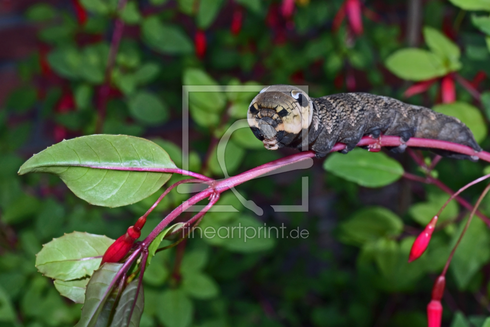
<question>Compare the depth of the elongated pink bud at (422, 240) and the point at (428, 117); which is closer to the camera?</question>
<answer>the elongated pink bud at (422, 240)</answer>
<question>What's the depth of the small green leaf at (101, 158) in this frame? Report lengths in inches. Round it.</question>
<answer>~6 in</answer>
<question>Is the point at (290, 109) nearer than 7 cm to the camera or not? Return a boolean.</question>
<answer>false</answer>
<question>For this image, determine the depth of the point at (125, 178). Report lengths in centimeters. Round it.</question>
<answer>~15 cm</answer>
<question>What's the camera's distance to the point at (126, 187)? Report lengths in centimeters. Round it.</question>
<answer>~15 cm</answer>
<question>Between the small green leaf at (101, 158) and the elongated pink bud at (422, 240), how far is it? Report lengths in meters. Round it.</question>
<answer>~0.09 m</answer>
